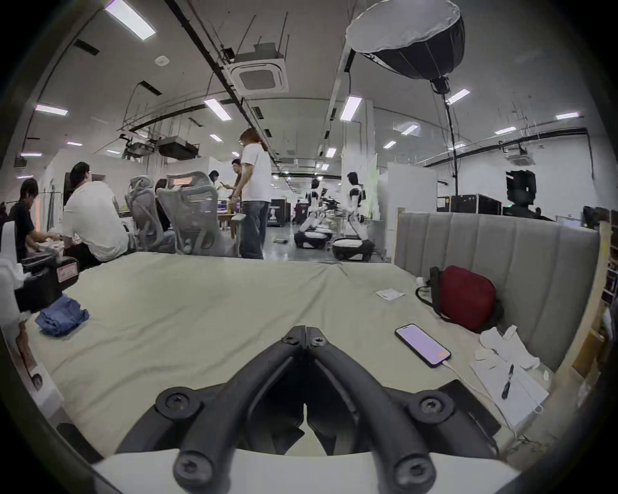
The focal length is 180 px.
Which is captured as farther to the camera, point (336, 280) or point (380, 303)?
point (336, 280)

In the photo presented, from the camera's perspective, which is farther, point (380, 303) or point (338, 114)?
point (338, 114)

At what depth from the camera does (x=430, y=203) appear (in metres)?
2.74

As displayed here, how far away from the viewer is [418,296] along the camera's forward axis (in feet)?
2.04

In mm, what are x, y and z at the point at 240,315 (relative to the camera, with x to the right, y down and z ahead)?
(-200, 198, 489)

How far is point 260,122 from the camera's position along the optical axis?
18.744ft

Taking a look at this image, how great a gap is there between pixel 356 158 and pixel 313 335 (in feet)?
20.36

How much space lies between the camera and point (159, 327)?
13.78 inches

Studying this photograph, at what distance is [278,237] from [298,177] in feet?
9.94

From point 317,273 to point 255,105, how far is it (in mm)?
6627

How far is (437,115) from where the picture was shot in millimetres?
4149

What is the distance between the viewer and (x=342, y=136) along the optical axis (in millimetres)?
5897

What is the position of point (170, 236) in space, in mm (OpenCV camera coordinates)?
(-1401, -106, 1513)

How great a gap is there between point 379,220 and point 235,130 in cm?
616.4

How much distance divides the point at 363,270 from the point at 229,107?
5.86 meters

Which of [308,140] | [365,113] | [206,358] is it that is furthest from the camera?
[308,140]

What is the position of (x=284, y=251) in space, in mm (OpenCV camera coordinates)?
(-479, 79, 3555)

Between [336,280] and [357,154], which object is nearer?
[336,280]

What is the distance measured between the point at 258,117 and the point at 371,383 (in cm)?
746.9

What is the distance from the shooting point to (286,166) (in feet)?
22.83

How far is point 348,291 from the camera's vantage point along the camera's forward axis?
70.4cm

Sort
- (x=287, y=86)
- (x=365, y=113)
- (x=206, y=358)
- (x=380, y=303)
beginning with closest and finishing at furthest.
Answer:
(x=206, y=358) → (x=380, y=303) → (x=287, y=86) → (x=365, y=113)

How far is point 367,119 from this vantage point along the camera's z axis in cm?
486.4
